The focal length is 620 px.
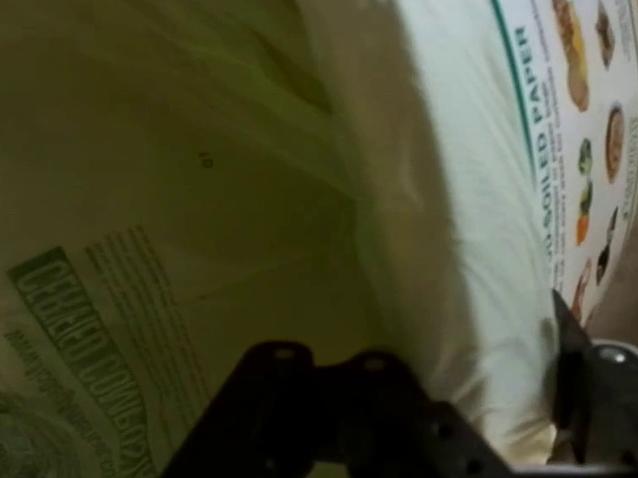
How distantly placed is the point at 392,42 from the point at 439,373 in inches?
2.56

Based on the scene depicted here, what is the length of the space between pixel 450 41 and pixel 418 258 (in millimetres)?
42

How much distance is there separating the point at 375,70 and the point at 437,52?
12mm

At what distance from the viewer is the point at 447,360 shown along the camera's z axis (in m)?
0.121

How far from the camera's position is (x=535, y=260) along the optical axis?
127mm

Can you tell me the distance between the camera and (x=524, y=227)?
12.5 cm

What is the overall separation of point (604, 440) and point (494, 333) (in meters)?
0.029

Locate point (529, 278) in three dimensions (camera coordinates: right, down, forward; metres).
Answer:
(0.044, 0.008, 0.126)

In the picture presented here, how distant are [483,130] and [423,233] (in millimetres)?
24

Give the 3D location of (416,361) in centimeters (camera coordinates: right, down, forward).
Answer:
(2.0, 2.6, 12.7)

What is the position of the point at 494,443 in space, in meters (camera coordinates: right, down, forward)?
(0.026, 0.031, 0.089)

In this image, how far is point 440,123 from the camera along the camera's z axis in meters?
0.113

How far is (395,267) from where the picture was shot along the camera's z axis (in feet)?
0.407

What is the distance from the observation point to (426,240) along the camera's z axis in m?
0.119

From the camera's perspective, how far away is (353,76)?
0.117 meters

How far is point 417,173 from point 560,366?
54mm

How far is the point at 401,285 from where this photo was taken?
12.5cm

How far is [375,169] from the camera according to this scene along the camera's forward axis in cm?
12.0

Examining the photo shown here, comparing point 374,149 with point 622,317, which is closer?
point 374,149
